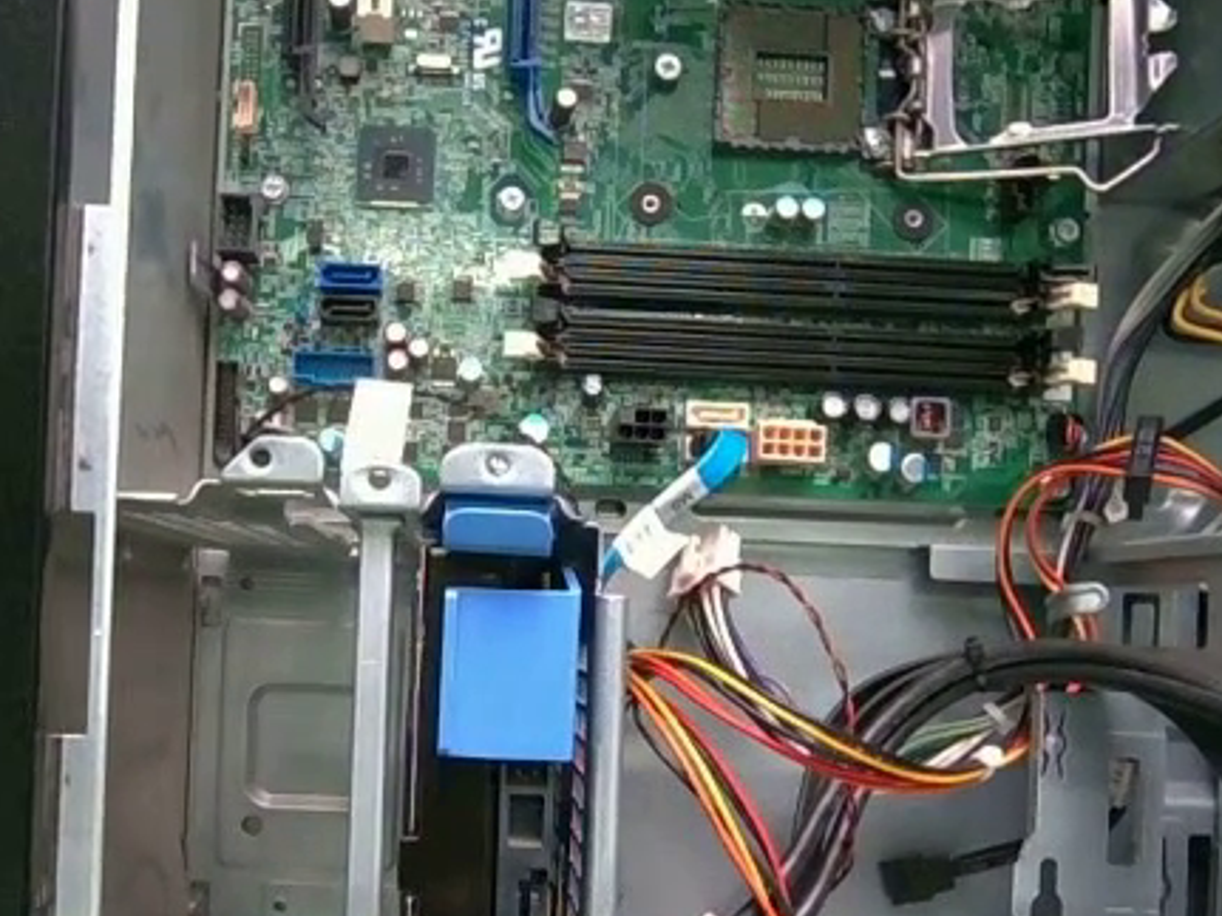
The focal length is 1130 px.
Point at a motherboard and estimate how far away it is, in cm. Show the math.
Position in the image: (557, 177)
Opposite edges: (220, 201), (1084, 209)
Apparent size = sqrt((1084 - 220)^2 + (209 - 201)^2) = 864 px
True size: about 24.3 cm
Distance from the camera = focal length * true size / apparent size = 1130 * 24.3 / 864 = 31.8 cm
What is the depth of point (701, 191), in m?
0.315
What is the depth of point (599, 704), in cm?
18.3
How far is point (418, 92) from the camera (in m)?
0.313
